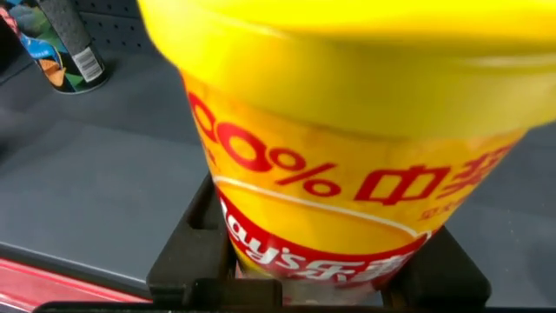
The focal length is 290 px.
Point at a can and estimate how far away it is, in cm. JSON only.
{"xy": [45, 23], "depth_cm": 29.0}
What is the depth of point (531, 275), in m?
0.218
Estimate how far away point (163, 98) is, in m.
0.348
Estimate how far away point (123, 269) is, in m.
0.209
